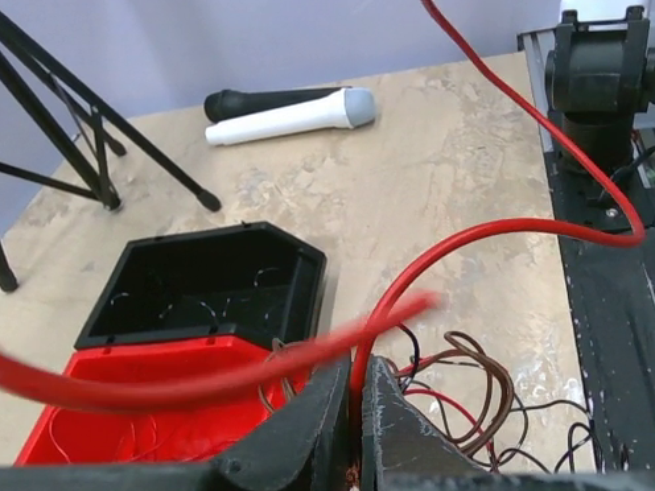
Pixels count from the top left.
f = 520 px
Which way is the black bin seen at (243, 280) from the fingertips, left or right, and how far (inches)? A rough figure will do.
left by 5 inches
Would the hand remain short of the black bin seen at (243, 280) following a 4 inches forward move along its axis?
yes
